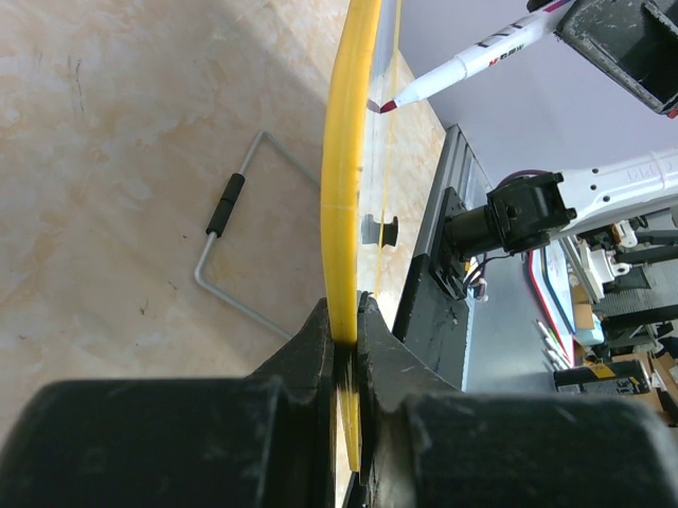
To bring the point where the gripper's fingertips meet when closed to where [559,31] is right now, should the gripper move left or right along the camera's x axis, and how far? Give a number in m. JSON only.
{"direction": "right", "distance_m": 0.081}

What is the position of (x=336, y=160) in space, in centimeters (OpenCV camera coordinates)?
(-0.1, -1.5, 6.6)

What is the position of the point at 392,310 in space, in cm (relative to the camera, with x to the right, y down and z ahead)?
(4.9, 5.7, 42.1)

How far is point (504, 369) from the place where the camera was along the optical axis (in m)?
0.61

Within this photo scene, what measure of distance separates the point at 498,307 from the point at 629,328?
3.57 meters

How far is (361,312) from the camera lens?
0.402 ft

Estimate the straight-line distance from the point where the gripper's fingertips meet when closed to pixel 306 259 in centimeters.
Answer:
19.2

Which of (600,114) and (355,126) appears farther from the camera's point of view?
(600,114)

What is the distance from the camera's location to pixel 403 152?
561 millimetres

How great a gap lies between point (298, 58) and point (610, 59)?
0.32 metres

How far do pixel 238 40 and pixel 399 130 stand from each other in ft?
0.91

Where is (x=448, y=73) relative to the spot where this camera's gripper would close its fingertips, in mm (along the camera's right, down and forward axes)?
(39, -88, 7)

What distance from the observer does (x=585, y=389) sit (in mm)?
32

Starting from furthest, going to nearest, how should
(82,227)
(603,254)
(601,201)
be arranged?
(603,254) > (601,201) > (82,227)

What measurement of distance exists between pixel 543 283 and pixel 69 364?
0.94 metres

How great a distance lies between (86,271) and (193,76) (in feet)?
0.55

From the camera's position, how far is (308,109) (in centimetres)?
40.7

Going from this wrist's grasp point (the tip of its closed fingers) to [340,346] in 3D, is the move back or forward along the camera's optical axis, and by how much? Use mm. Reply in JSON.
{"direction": "back", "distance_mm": 50}

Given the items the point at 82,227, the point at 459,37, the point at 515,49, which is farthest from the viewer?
the point at 459,37

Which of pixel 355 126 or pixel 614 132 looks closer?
pixel 355 126

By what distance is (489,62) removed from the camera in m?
0.16

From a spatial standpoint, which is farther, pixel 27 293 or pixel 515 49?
pixel 27 293

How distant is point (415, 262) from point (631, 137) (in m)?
0.51

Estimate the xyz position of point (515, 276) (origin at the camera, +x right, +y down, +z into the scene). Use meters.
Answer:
(0.333, 0.043, 0.803)

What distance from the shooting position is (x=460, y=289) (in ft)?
1.79

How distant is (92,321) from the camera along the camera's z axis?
20.0 cm

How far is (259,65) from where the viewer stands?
0.36m
